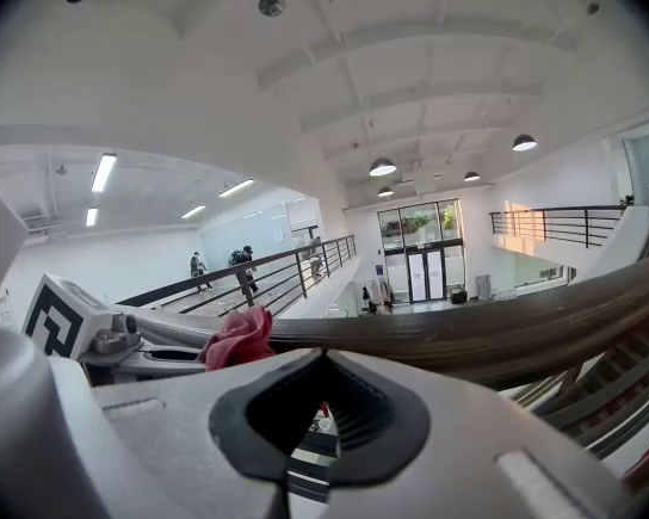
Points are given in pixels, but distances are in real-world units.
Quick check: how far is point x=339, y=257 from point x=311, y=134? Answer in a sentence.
The direct distance between point x=339, y=257 and point x=311, y=134 works out to 3.36 m.
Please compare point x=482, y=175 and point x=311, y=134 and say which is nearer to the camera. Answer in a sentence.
Comparing how far point x=482, y=175 and point x=311, y=134 are from the camera, the nearer is point x=311, y=134.
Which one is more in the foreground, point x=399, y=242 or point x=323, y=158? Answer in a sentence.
Between point x=323, y=158 and point x=399, y=242, the nearer to the camera turns out to be point x=323, y=158.
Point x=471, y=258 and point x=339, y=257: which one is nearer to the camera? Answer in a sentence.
From the camera's viewpoint, the closer of point x=471, y=258 and point x=339, y=257 is point x=339, y=257.
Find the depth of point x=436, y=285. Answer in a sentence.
The photo places point x=436, y=285 at a depth of 7.08 m.
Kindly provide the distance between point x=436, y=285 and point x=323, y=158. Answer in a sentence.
The direct distance between point x=436, y=285 and point x=323, y=158 works out to 6.75 m.
